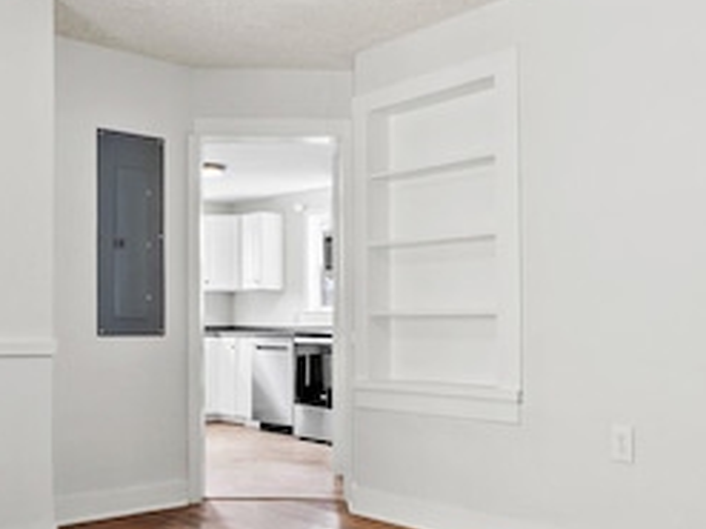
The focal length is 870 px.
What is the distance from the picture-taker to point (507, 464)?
3861 mm

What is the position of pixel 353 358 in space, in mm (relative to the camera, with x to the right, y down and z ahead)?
(-13, 513, 4625)

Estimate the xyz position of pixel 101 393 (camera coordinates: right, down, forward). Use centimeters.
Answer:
(-134, 69, 447)

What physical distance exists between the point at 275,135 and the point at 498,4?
59.1 inches

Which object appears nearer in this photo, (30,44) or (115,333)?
(30,44)

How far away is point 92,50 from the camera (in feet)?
15.0

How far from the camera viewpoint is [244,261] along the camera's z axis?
9.15 meters

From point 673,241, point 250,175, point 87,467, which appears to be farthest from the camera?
point 250,175

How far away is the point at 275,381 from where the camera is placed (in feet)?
26.5

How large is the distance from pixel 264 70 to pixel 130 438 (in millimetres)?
2207

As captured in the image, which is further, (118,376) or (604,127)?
(118,376)

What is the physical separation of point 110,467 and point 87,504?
0.23m

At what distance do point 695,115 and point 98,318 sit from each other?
2959 mm

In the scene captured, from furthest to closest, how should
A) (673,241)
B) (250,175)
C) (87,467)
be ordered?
(250,175) → (87,467) → (673,241)

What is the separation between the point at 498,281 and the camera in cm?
398

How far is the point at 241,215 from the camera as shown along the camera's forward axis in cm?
947

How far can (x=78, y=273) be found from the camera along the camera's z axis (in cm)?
445

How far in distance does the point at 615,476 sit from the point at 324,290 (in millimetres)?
5461

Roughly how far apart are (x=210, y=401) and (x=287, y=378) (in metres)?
1.36

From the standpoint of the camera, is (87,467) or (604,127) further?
(87,467)

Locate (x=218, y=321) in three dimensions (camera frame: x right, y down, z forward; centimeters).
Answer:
(-156, 67, 984)

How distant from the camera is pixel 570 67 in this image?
12.4ft

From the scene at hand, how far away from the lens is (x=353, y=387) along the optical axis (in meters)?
4.57
